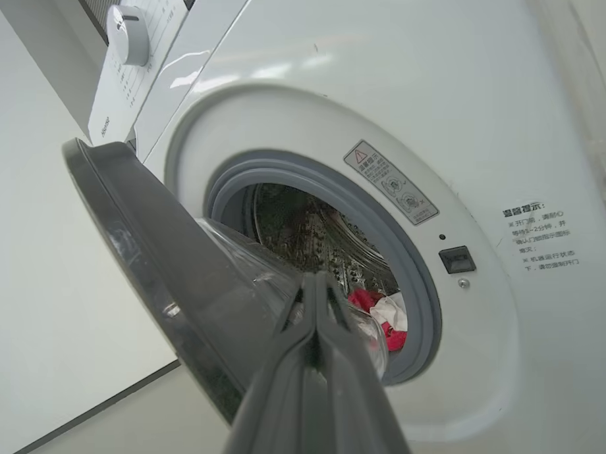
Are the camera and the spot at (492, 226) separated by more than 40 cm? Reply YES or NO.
NO.
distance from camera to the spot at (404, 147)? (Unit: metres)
0.230 m.
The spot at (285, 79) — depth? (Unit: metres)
0.241 m.
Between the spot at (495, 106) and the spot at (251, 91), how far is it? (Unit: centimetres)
18.5 cm.
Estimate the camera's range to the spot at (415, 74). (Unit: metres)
0.187 m.
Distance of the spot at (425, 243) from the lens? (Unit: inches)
10.1 in.
